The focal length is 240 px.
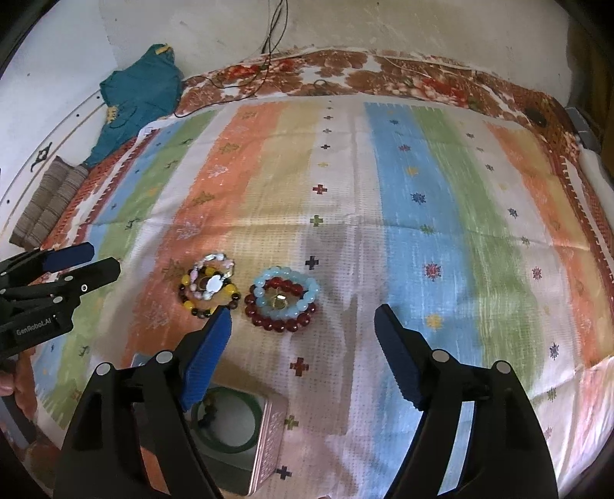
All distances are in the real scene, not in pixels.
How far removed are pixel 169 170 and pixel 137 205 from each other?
0.101 metres

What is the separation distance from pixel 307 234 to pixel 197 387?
0.231m

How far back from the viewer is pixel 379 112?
45.1 cm

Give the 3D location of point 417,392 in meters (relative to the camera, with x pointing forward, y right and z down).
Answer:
(0.064, 0.038, 0.048)

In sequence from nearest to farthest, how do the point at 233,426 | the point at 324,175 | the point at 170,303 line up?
the point at 233,426 < the point at 170,303 < the point at 324,175

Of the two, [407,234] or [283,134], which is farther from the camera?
[283,134]

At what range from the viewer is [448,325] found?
0.693 feet

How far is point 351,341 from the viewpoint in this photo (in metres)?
0.216

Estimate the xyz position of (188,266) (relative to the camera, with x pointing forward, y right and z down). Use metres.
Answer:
(0.288, -0.158, 0.021)

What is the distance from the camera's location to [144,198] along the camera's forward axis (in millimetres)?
382

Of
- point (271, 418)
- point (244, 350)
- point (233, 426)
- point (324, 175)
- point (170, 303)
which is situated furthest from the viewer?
point (324, 175)

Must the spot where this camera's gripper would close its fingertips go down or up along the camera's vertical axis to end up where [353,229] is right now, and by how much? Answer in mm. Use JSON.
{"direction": "up", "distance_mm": 63}

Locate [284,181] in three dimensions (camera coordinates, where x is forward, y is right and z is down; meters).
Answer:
(0.346, -0.034, -0.106)

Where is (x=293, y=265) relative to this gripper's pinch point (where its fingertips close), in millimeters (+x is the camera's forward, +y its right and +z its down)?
(143, -16, -21)

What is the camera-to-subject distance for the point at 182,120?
56.5cm

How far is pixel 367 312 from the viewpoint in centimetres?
23.2

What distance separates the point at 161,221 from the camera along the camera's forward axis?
1.107 feet

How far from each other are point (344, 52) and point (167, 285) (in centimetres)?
84.9

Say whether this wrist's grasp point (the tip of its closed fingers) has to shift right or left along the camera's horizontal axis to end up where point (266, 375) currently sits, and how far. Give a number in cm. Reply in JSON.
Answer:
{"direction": "left", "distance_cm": 4.1}

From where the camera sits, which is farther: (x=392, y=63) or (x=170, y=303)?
(x=392, y=63)

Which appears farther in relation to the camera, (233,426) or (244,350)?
(244,350)

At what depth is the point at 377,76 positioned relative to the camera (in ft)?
1.774

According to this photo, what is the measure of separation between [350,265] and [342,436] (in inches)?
7.08

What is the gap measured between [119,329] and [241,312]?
0.629 feet

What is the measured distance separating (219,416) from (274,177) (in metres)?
0.330

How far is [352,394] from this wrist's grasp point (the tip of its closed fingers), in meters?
0.118

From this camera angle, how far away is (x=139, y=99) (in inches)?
22.87
